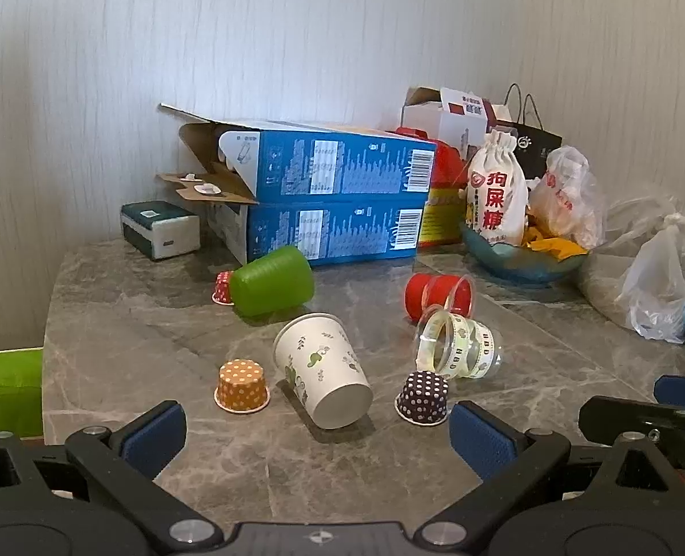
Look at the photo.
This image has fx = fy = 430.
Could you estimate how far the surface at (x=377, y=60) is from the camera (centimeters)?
Estimated at 83.8 cm.
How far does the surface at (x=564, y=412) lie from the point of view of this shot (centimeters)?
Approximately 37.1 cm.
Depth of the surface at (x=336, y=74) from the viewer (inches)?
Somewhere near 31.7 in.
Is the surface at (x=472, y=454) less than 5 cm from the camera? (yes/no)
no
